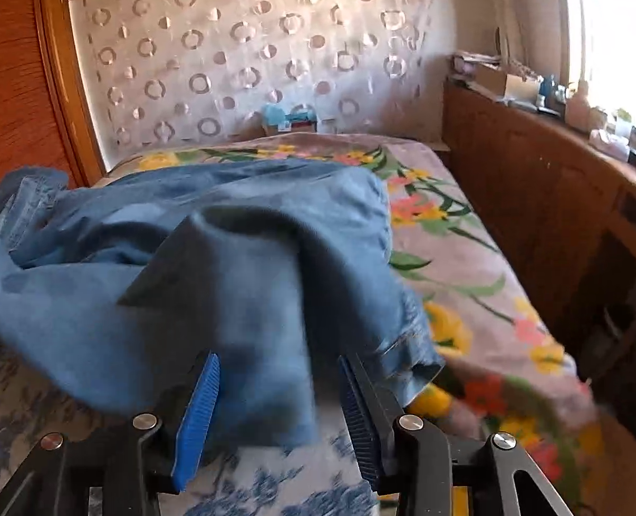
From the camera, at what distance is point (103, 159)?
1966 millimetres

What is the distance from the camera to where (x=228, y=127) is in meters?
1.941

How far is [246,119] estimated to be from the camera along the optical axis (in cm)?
192.6

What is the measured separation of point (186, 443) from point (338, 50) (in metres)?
2.119

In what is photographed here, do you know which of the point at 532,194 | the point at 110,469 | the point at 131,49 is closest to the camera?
the point at 110,469

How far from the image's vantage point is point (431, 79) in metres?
1.811

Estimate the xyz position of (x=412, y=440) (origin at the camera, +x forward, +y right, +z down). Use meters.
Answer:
(0.073, 0.025, 0.045)

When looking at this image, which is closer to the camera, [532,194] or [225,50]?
[532,194]

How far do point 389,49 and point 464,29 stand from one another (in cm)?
55.7

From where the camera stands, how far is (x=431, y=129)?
6.466 ft

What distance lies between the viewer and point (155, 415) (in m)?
0.074

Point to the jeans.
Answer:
(195, 265)

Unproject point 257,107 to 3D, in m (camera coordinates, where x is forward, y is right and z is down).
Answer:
(1.894, -0.348, -0.932)

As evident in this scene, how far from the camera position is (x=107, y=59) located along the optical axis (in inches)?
63.51

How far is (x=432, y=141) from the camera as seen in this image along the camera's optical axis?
2004 millimetres

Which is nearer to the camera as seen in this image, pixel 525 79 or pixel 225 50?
pixel 525 79

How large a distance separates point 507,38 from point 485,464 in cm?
213.8

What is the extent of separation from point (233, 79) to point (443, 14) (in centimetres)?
140.9
